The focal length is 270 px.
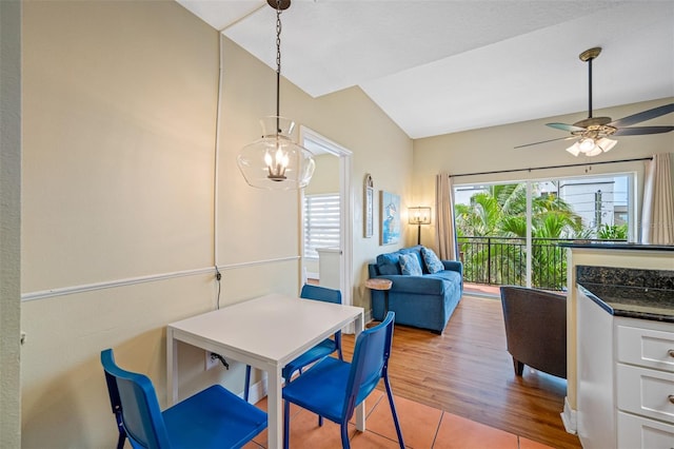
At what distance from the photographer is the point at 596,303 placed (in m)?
1.34

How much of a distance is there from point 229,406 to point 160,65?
1.84 metres

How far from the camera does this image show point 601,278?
156cm

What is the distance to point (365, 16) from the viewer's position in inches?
64.6

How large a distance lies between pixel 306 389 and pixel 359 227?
7.43 feet

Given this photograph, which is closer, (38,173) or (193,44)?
(38,173)

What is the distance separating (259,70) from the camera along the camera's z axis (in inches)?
83.3

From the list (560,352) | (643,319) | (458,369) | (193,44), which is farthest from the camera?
(458,369)

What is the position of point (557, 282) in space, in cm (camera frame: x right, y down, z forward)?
(378, 100, 464)

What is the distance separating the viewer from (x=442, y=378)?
91.2 inches

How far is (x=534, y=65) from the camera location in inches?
114

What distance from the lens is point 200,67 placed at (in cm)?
174

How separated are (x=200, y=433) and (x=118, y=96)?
5.33ft

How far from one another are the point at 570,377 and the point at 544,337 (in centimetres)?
37

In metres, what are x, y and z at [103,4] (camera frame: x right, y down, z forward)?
(-1.14, -1.07, 1.32)

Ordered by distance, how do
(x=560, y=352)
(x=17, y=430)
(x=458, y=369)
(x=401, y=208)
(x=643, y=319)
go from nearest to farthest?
(x=17, y=430) < (x=643, y=319) < (x=560, y=352) < (x=458, y=369) < (x=401, y=208)

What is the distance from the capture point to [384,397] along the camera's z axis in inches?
81.4

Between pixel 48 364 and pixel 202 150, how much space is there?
1.27 m

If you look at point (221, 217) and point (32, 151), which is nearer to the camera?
point (32, 151)

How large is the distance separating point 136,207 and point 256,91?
122cm

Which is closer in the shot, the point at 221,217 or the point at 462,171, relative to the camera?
the point at 221,217

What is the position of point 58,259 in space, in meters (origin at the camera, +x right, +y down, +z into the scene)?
(-1.22, 0.15, 1.19)

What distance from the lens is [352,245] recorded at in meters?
3.26
